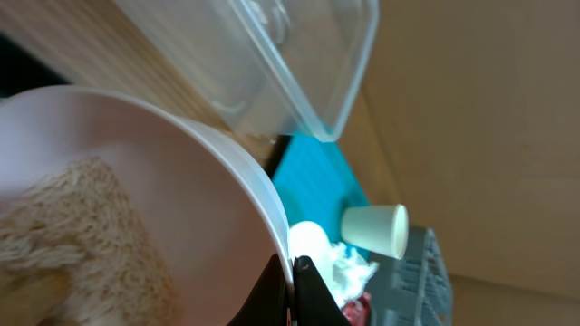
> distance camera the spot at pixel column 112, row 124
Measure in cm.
Maybe 10.8 cm.
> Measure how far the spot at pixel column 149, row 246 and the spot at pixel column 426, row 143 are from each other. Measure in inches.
Roughly 22.4 in in a straight line.
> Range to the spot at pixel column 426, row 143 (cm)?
Around 58.5 cm.
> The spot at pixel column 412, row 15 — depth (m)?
I'd estimate 0.393 m.
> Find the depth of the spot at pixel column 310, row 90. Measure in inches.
Roughly 10.5 in.
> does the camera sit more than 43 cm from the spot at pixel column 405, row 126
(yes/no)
yes
